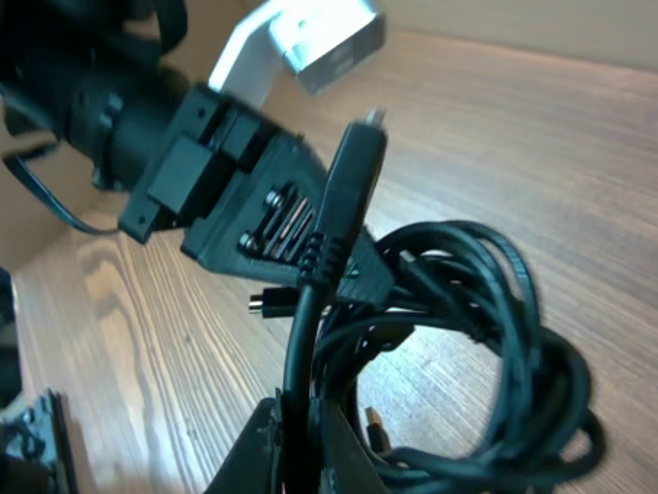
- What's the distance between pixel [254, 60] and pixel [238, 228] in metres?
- ~0.069 m
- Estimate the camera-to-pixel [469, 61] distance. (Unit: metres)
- ~0.640 m
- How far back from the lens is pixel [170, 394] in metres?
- ~0.515 m
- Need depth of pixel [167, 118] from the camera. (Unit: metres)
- ~0.191 m
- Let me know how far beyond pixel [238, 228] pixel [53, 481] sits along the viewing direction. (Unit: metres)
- ~0.279 m
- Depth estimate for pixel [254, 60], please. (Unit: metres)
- ~0.191 m
